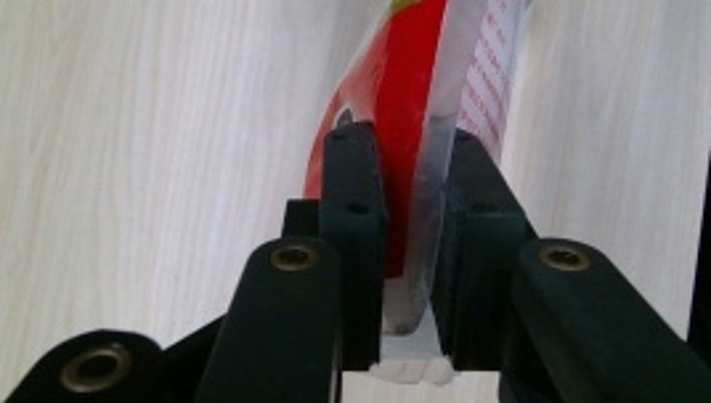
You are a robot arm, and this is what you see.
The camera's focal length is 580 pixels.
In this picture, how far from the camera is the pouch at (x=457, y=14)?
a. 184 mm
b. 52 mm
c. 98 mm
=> c.
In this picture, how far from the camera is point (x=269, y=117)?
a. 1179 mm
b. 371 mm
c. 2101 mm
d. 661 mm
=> b.
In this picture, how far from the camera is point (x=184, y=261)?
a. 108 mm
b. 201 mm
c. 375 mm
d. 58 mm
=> c.
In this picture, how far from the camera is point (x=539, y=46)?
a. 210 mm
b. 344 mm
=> b.
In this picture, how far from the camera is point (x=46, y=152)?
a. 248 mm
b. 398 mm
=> b.
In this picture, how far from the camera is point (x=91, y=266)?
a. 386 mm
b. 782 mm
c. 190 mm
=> a.
